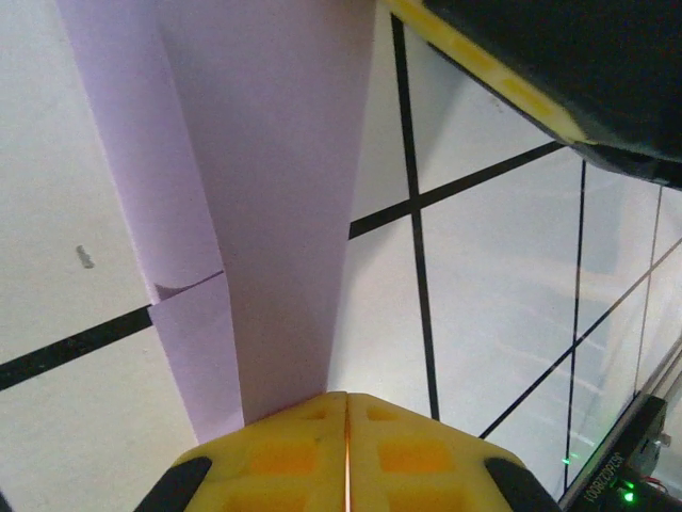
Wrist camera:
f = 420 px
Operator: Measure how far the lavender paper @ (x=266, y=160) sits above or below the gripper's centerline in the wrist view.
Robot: 53 millimetres up
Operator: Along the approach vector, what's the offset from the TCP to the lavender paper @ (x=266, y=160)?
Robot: 13 millimetres
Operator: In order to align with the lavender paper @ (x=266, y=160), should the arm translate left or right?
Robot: left
